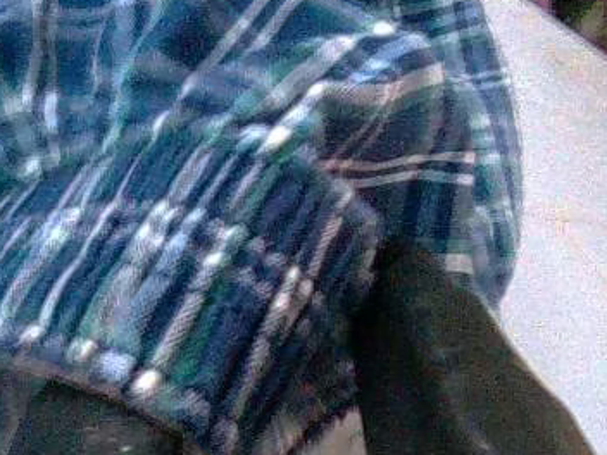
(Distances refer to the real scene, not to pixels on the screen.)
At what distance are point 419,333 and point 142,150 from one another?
37mm

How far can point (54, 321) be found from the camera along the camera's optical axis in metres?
0.064

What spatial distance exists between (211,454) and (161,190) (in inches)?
1.08

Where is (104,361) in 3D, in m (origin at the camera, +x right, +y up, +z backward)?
(-0.018, -0.012, -0.060)

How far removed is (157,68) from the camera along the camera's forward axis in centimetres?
8.9

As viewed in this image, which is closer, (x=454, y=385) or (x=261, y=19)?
(x=454, y=385)

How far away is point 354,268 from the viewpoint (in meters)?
0.083

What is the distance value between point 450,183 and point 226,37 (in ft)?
0.128

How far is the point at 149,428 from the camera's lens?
0.194 feet

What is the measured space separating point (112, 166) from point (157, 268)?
0.070ft

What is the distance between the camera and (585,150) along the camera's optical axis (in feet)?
1.609

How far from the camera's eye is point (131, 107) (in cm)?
8.9

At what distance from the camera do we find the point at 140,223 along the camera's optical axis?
70mm

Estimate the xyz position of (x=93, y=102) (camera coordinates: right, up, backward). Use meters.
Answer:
(-0.029, 0.017, -0.095)

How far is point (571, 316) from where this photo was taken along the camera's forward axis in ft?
1.083

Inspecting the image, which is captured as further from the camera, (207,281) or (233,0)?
(233,0)

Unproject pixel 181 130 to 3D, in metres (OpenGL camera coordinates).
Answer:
(-0.014, 0.011, -0.081)

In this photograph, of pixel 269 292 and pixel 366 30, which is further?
pixel 366 30

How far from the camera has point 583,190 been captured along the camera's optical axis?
440 millimetres

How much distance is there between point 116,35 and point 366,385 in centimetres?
5.8

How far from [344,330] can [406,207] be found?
0.025m
